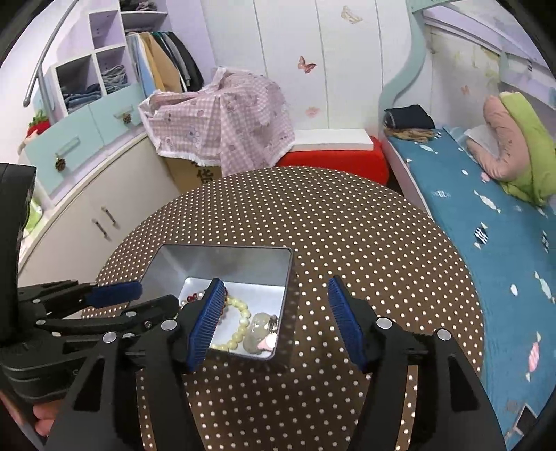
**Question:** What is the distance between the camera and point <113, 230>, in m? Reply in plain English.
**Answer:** It's roughly 0.726 meters from the lens.

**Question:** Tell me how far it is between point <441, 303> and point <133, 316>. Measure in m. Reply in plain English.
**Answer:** About 0.269 meters apart.

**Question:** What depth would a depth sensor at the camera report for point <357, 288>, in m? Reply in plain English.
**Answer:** Depth: 0.208 meters.

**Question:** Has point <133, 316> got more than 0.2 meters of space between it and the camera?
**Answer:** Nope

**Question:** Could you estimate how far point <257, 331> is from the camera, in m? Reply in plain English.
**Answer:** Close to 0.185 meters.

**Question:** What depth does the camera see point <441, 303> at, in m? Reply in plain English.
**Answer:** 0.167 meters.

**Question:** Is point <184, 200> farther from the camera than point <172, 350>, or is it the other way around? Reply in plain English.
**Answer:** Point <184, 200> is more distant.

